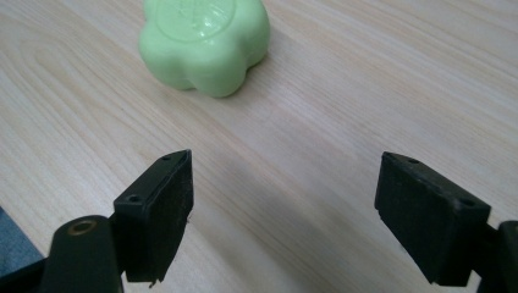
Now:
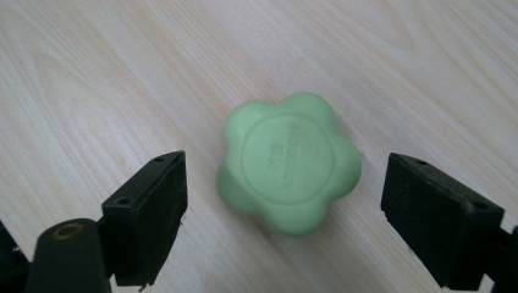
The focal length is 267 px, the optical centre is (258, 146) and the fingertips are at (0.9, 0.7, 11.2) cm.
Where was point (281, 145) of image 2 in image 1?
[188, 0]
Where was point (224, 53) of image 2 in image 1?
out of view
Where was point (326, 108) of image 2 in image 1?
out of view
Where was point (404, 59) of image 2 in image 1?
out of view
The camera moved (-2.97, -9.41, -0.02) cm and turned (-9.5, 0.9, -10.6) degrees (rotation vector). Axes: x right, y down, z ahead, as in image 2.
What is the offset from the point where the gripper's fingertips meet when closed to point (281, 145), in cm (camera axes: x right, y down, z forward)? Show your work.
In image 1: (188, 0)
Lens distortion: small
Corrected for the turn = (188, 0) rotated by (9.5, -0.9, 10.6) degrees = (211, -77)
Disparity in y = -77 - 145 = -222 px
Pixels from centre = -77 - 146 = -223 px
Depth = (focal length · move down - pixels from centre · move ahead) / disparity = (267 · (-9.41) - (-223) · (-0.02)) / (-222) = (-2512.47 - 4.46) / (-222) = -2516.93 / (-222) = 11.3 cm
Right of the camera = (x - centre x) · depth / focal length = (281 - 258) · 11.3 / 267 = 1.0 cm
Down from the camera = (y - centre y) · depth / focal length = (145 - 146) · 11.3 / 267 = 0.0 cm
Offset = (right, down, depth) - fingertips = (1.0, 0.0, 11.3) - (0.9, 0.7, 11.2) = (0.1, -0.7, 0.1) cm
Between the fingers? yes
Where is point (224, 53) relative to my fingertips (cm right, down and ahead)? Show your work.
In image 1: out of view, so can't triangulate
Estimated depth ≈ 15.5 cm
Right of the camera = (x - centre x) · depth / focal length = (224 - 258) · 15.5 / 267 = -2.0 cm
Down from the camera = (y - centre y) · depth / focal length = (53 - 146) · 15.5 / 267 = -5.4 cm
Offset = (right, down, depth) - fingertips = (-2.0, -5.4, 15.5) - (0.9, 0.7, 11.2) = (-2.9, -6.1, 4.3) cm
Between the fingers? no
